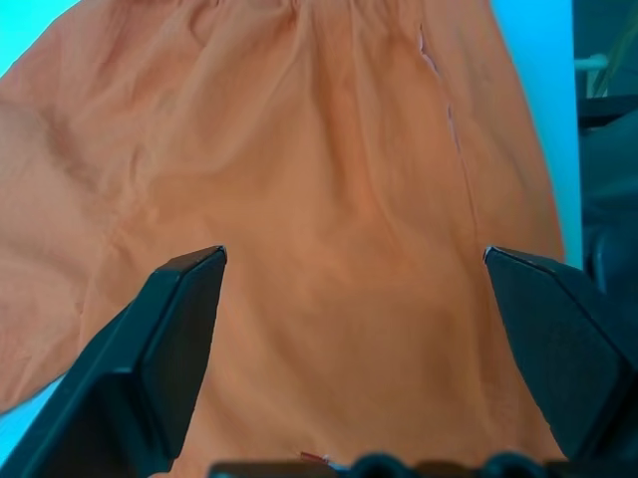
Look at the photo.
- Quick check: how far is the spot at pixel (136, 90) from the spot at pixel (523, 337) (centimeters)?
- ~30.6cm
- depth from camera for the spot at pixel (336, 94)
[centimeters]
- ~22.6cm
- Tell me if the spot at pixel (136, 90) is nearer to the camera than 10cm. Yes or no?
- no
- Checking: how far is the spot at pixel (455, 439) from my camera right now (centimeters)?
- ~15.2cm
